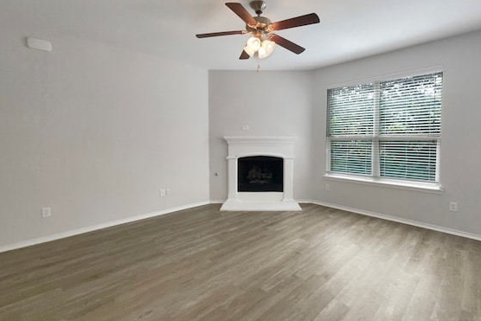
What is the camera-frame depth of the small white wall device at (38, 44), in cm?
275.2
